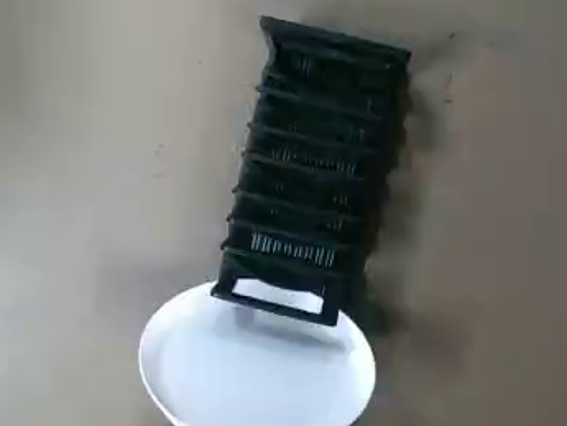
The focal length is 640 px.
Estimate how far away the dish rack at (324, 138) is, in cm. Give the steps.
Physical span ~ 12.6 cm
Edges: (243, 161), (384, 186)
Apparent span = sqrt((384 - 243)**2 + (186 - 161)**2) = 143 px
Depth = focal length * physical span / apparent span = 640 * 12.6 / 143 = 56.4 cm
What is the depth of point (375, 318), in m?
0.588
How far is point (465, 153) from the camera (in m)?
0.569
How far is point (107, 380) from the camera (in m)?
0.603
